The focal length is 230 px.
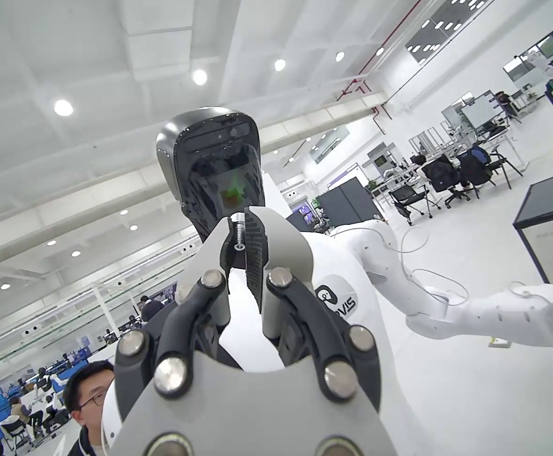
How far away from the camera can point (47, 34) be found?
77.84 inches

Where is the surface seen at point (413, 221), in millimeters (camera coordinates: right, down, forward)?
(2029, -94, 3472)

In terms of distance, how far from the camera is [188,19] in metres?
2.697

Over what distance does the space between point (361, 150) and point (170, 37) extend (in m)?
4.891

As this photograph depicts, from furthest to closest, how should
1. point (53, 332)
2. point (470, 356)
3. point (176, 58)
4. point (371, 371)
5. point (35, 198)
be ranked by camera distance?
point (53, 332)
point (35, 198)
point (176, 58)
point (470, 356)
point (371, 371)

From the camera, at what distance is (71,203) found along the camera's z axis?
12.457 feet

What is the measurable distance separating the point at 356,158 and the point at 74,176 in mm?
6296

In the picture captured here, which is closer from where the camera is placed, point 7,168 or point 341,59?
point 7,168

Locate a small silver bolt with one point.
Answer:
(237,231)

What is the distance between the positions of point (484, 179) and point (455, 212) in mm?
800

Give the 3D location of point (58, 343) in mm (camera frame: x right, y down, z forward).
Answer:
(-5045, 2714, 4635)

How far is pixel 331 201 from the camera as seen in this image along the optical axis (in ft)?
12.911

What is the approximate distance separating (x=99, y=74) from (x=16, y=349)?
6.237 metres

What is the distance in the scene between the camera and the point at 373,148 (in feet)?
19.434

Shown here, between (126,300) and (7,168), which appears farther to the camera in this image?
(126,300)

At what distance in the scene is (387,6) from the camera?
418.4cm

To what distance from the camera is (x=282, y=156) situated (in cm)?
616.1

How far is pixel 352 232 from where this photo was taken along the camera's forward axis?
0.469 metres
